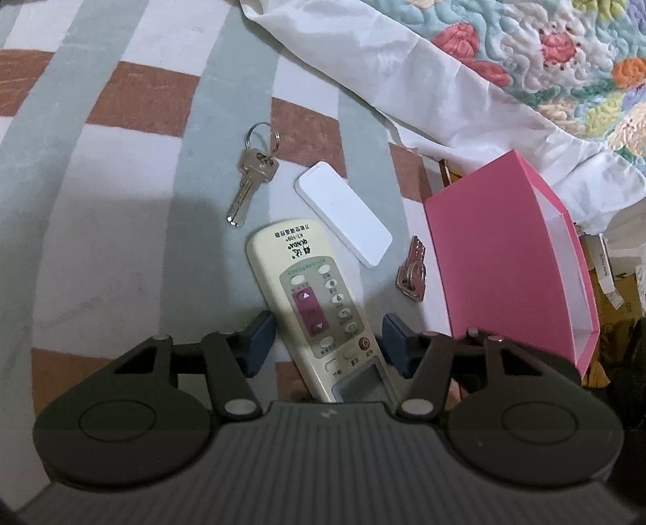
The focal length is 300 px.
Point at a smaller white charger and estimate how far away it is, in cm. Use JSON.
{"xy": [321, 186], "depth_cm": 21.5}
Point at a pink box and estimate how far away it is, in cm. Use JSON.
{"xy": [512, 265], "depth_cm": 20.8}
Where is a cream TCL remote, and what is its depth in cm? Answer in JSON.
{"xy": [335, 352], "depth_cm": 16.1}
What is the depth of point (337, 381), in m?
0.156
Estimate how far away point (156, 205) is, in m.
0.149
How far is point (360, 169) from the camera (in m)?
0.258
